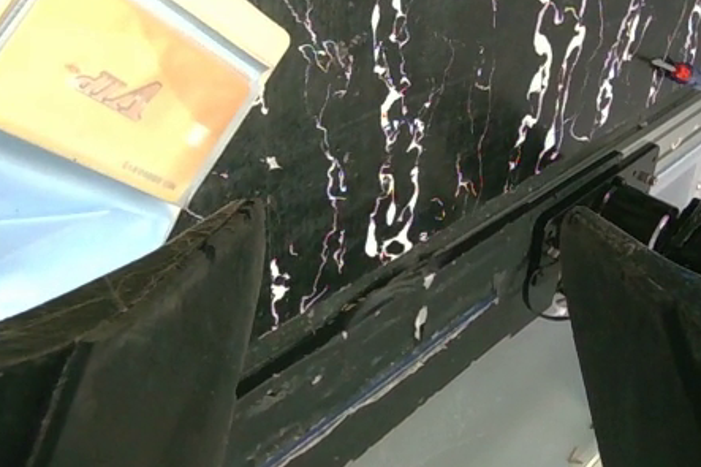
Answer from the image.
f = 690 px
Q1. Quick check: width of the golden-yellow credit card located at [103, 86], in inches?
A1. 2.2 in

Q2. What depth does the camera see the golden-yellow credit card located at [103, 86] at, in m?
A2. 0.226 m

